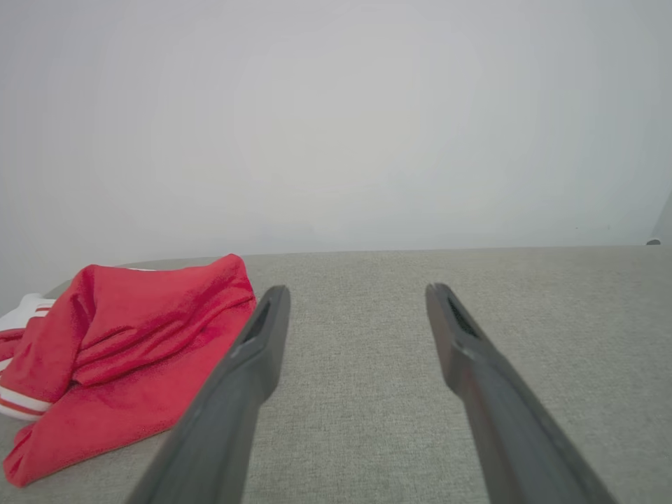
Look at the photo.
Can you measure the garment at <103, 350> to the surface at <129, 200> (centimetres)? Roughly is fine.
40cm
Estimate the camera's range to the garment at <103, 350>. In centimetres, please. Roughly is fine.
26cm
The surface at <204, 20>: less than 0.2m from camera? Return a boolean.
False
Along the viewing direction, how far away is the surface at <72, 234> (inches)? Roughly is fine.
24in
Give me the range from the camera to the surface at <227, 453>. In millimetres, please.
65mm
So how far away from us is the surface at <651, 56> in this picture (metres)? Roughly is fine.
0.49m
